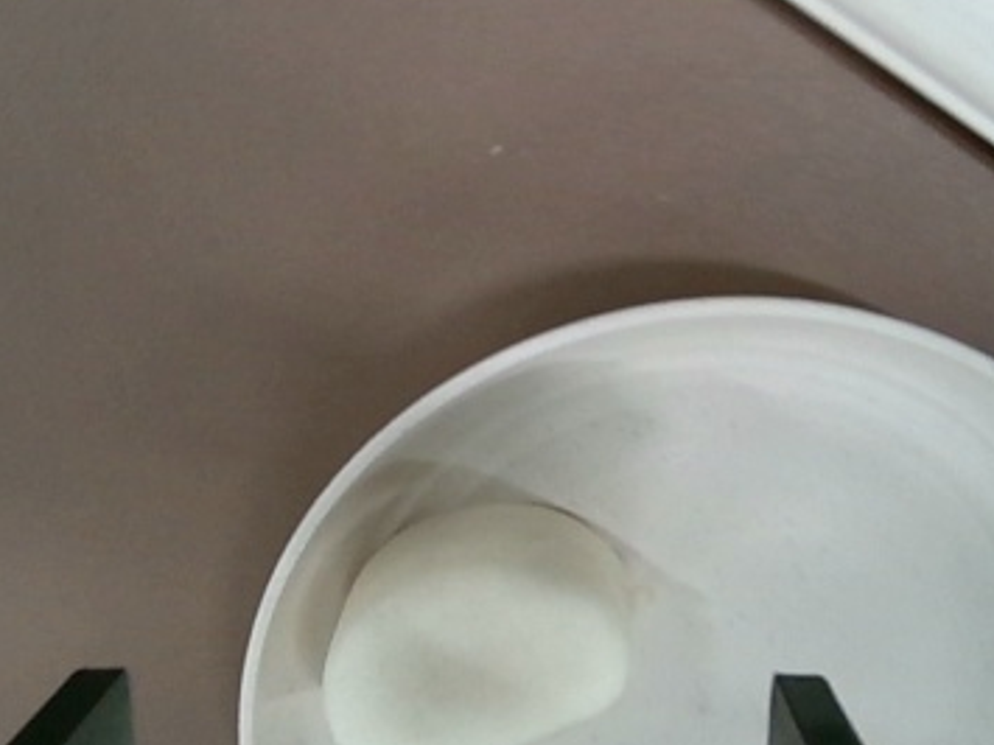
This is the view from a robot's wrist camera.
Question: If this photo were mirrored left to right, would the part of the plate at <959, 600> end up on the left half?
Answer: Yes.

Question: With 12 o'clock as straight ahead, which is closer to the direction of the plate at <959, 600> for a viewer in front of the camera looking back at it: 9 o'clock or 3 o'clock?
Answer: 9 o'clock.

